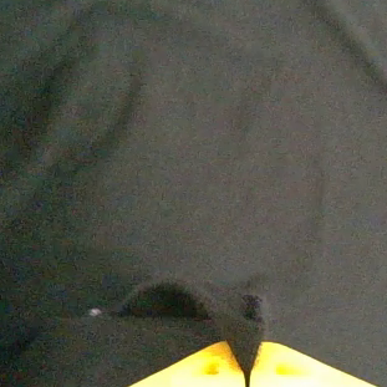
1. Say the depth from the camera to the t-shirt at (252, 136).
Approx. 28.4cm
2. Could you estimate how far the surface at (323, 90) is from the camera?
Approx. 31.3cm
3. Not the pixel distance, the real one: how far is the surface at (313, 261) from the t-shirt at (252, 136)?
Approx. 9.1cm
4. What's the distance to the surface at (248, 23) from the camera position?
Approx. 28.2cm
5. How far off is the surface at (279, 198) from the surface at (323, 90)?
Approx. 8.0cm
